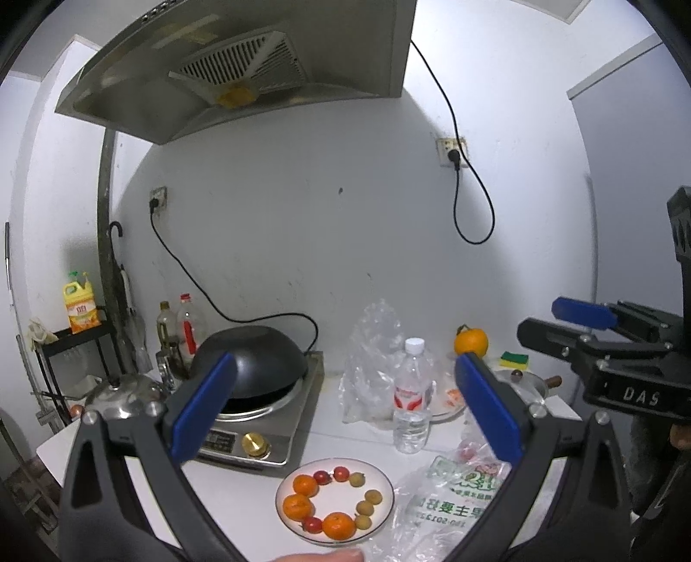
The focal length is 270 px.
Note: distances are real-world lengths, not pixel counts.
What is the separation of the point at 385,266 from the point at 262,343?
1.243 ft

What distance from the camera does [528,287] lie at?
675 mm

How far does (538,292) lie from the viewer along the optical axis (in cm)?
67.2

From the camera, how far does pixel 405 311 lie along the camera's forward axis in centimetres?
72.8

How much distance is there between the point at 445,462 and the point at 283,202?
0.735m

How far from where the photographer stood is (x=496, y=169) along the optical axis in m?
0.642

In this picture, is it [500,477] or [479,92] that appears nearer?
[500,477]

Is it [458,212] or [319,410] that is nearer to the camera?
[319,410]

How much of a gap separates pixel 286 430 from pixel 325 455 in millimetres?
99

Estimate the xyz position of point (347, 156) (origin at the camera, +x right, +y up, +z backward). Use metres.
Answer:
(0.012, 0.346, -0.687)

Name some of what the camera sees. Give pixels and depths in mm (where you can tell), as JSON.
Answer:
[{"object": "white plate", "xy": [380, 478], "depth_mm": 330}, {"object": "induction cooker", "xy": [259, 437], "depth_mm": 358}, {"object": "sponge", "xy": [514, 359], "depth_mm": 645}, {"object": "black wok", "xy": [251, 359], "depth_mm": 524}, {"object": "clear crumpled bag", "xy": [372, 368]}, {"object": "water bottle", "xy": [413, 398]}]

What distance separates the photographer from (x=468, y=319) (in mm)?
710

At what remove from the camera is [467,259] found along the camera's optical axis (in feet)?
2.261

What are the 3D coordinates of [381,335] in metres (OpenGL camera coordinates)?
(0.083, -0.121, -0.565)

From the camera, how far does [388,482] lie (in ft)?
1.028

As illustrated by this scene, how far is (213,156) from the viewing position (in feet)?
2.387

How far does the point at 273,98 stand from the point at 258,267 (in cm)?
53.7

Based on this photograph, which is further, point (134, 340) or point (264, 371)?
point (134, 340)
